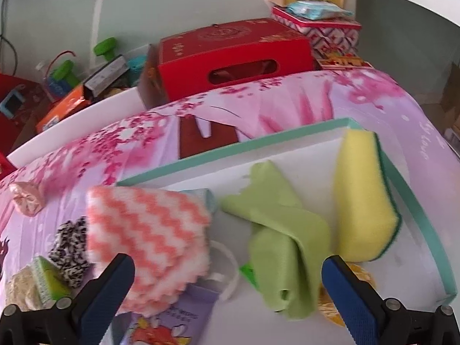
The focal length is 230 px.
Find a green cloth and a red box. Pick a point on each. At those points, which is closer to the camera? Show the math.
Green cloth: pixel (290, 239), depth ≈ 14.7 cm
Red box: pixel (214, 56), depth ≈ 39.4 cm
Comparison: 14.7 < 39.4
Answer: green cloth
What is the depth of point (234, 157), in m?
0.25
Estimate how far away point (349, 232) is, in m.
0.14
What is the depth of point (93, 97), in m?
0.37
